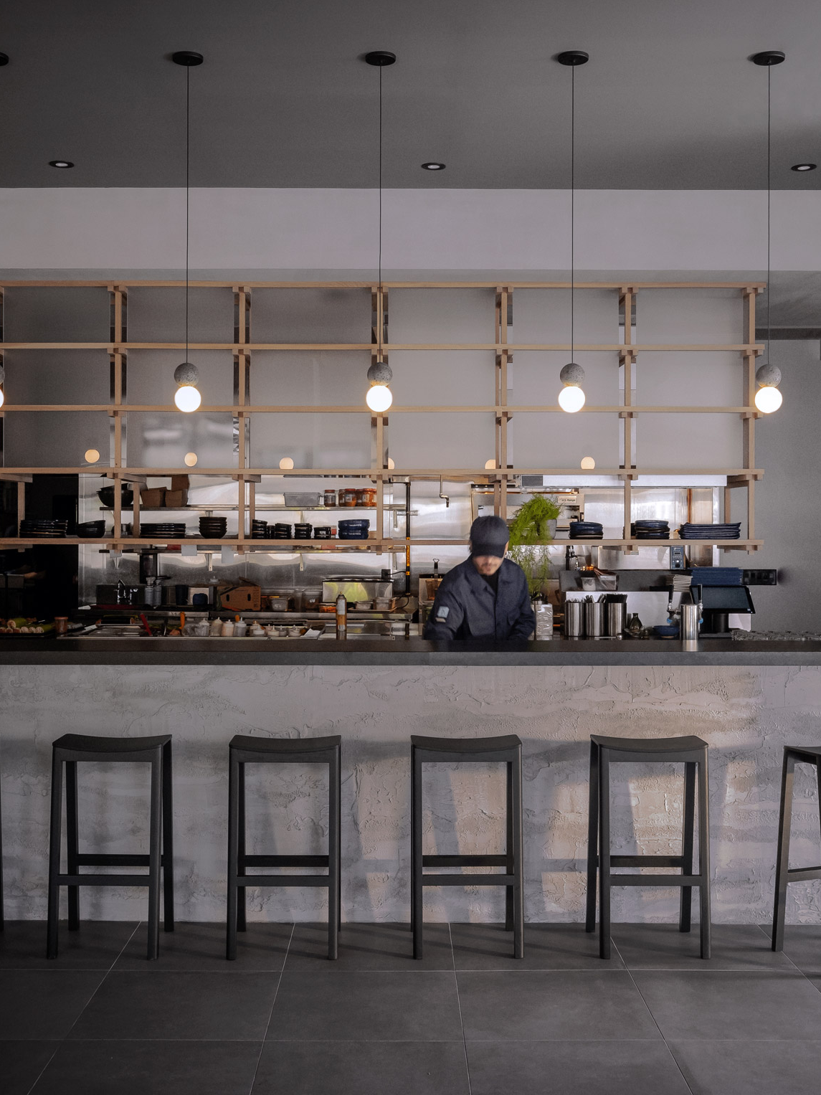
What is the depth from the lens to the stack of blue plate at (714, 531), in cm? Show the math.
Edges: (679, 531), (742, 531)
Real size across the line of sight ≈ 42.0 cm
Size in the image = 742 - 679 = 63 px
Focal length ≈ 970 px
Distance from the camera = focal length * real size / size in the image = 970 * 42.0 / 63 = 646.7 cm
